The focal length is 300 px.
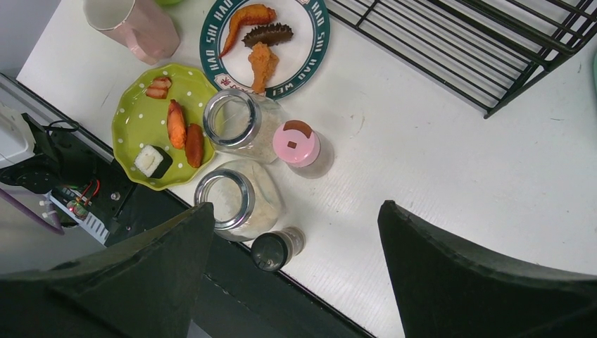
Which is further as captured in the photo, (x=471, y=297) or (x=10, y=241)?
(x=10, y=241)

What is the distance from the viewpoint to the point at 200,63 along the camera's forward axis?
483 millimetres

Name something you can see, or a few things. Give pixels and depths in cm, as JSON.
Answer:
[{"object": "pink cup", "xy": [134, 24], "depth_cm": 40.0}, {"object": "small black-lidded shaker", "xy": [274, 248], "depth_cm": 31.8}]

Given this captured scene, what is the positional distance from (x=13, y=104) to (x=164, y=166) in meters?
0.375

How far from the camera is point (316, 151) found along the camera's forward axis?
1.091ft

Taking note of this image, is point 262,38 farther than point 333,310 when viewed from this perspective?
Yes

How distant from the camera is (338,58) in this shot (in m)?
0.435

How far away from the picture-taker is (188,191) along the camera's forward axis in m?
0.466

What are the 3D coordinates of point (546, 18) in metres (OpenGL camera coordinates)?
(0.306, 0.189, -0.372)

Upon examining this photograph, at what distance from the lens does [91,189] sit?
1.631 feet

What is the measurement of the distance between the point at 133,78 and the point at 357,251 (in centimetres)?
46.0

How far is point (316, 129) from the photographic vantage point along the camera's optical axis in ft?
1.416

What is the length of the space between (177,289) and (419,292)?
0.270 feet

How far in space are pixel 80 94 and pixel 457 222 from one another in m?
0.639

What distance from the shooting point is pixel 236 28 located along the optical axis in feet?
1.485

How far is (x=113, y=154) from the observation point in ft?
1.556

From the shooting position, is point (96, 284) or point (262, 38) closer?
point (96, 284)

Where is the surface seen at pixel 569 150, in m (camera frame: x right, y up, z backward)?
(0.323, 0.026, -0.360)
